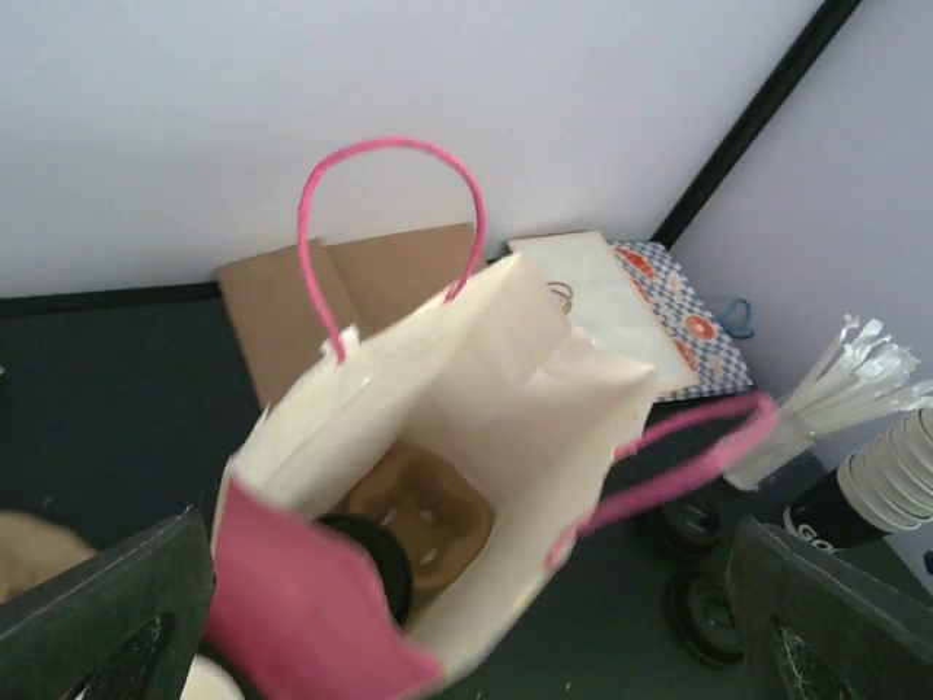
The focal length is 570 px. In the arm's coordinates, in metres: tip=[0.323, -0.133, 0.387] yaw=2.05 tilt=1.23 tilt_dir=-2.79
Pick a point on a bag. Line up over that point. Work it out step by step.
Bag: pixel (312, 605)
Where the gripper would land: below the picture
Error right in the picture ≈ -0.011 m
Error up in the picture ≈ 0.046 m
Picture right, in the arm's axes = (cos(yaw), sin(yaw)) = (cos(2.05), sin(2.05)) = (-0.461, 0.887)
Picture up, in the arm's axes = (-sin(yaw), cos(yaw)) = (-0.887, -0.461)
Move = error right * picture right + error up * picture up = -0.011 * (-0.461, 0.887) + 0.046 * (-0.887, -0.461) = (-0.036, -0.031) m
Goal = tip + move = (0.323, -0.133) + (-0.036, -0.031) = (0.287, -0.164) m
Distance to move = sqrt((-0.036)^2 + (-0.031)^2) = 0.048 m
Lined up to begin with (within 0.02 m)? 0.048 >= 0.02, so no
